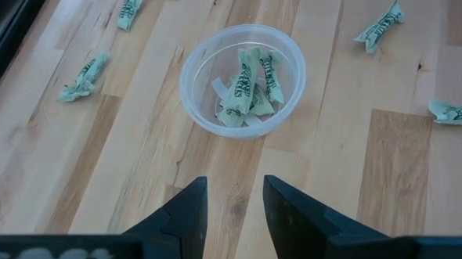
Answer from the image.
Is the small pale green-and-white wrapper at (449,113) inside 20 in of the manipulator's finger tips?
yep
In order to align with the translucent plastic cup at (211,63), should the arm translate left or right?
left
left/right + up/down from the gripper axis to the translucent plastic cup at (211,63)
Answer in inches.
left: 0.5 in, up: 1.7 in
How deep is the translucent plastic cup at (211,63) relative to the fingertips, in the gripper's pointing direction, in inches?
6.4 in
